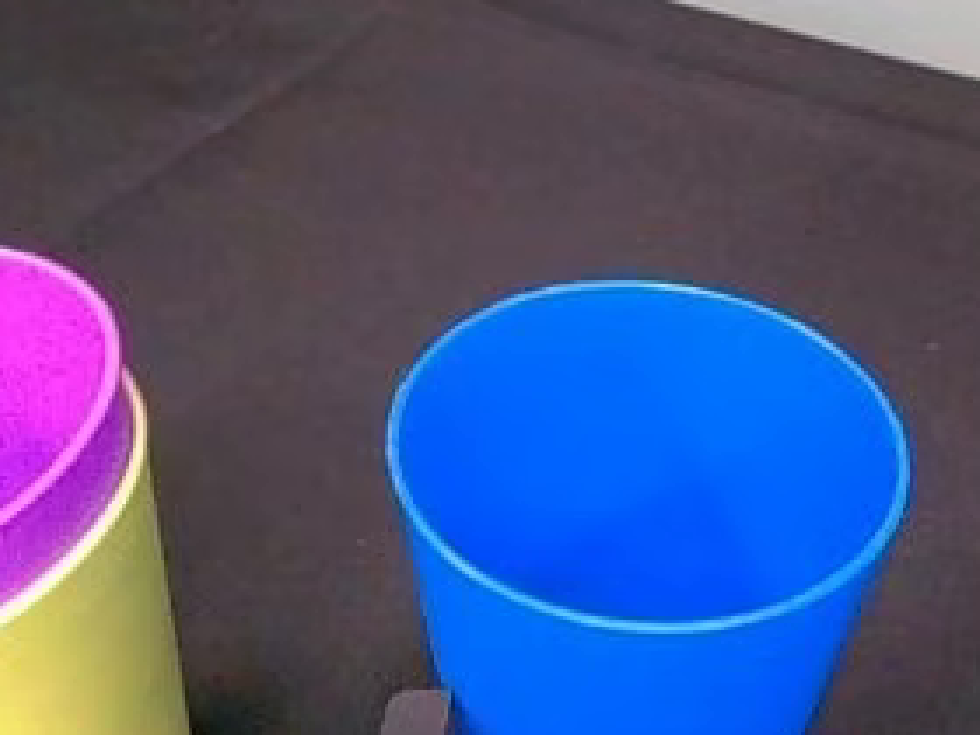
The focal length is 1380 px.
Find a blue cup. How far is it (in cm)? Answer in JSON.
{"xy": [649, 474], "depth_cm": 21.2}
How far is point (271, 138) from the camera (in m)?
0.382
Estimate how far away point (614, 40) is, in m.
0.423
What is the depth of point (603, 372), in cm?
20.3
